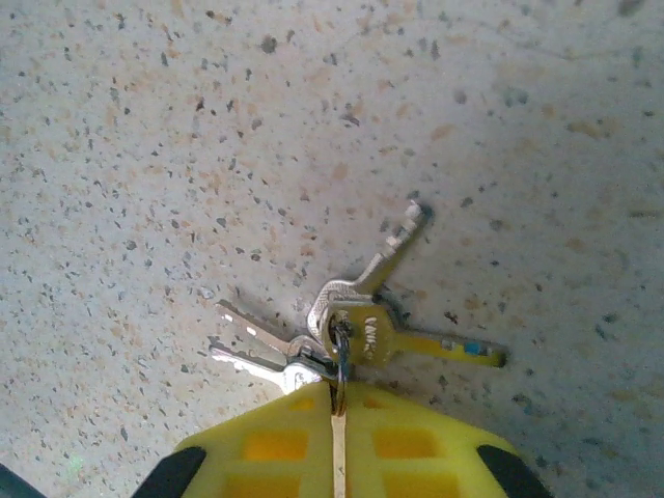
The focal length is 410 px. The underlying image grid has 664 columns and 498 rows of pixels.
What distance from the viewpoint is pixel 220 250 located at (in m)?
0.10

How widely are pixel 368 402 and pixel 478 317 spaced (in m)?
0.03

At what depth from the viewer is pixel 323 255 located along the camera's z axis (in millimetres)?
90

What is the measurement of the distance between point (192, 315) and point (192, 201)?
32 mm

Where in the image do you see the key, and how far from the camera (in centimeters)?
(353, 325), 8.8 centimeters

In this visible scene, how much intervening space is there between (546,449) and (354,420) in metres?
0.04

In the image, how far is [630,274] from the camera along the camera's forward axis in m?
0.06

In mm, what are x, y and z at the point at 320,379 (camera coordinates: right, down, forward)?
(-3, 30, 95)

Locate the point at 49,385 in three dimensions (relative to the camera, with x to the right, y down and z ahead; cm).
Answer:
(-11.4, 5.3, 16.1)

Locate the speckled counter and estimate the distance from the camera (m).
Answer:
(157, 125), 0.103 m

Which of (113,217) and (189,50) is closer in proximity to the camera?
(189,50)

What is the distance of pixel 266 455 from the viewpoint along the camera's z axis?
7.3 cm

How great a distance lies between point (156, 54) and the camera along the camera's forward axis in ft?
0.32

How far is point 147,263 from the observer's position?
4.61 inches

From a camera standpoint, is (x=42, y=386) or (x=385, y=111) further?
(x=42, y=386)

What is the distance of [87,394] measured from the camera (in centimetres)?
14.9

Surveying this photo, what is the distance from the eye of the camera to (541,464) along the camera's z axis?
78 millimetres

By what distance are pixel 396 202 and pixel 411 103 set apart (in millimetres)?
18

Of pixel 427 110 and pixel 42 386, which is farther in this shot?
pixel 42 386
